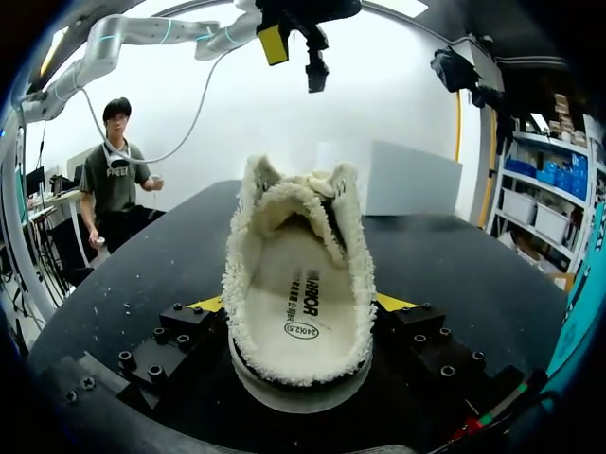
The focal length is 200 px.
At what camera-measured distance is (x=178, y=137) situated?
1.129 meters

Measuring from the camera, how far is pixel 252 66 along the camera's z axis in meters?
0.941

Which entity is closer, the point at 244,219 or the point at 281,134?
the point at 244,219

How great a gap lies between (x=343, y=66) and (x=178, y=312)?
135.2cm

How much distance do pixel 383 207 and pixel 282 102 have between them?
104.4 centimetres

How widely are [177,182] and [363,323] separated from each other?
1.586 metres

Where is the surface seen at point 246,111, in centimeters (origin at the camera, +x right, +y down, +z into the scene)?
(-36.6, -72.2, 108.6)

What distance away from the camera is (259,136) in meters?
1.163

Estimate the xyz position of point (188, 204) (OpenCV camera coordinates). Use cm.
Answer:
(-25.2, -4.4, 38.4)

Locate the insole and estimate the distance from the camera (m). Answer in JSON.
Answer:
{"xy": [298, 298], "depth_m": 0.106}

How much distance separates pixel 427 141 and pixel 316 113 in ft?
2.555

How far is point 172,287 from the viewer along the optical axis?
0.142 m

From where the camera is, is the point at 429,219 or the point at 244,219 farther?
the point at 429,219

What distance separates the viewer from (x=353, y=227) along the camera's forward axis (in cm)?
10.8

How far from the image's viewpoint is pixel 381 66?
2.937 feet

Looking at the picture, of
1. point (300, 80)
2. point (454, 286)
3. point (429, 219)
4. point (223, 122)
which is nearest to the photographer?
point (454, 286)

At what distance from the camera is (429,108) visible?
3.243 feet

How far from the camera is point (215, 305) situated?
9.1 cm
